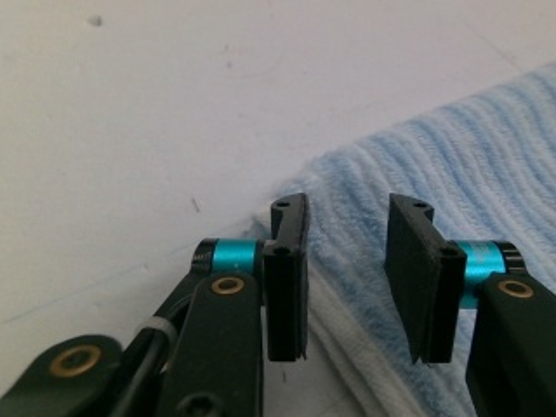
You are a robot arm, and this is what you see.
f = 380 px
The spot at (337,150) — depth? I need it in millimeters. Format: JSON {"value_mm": 136}
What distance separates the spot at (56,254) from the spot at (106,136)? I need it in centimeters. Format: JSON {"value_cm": 4.4}
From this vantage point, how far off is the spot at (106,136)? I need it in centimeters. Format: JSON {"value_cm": 13.0}
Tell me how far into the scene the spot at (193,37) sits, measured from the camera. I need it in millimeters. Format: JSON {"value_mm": 165}
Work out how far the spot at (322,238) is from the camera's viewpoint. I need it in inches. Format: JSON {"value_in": 3.9}
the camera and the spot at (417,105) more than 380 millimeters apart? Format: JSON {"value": false}
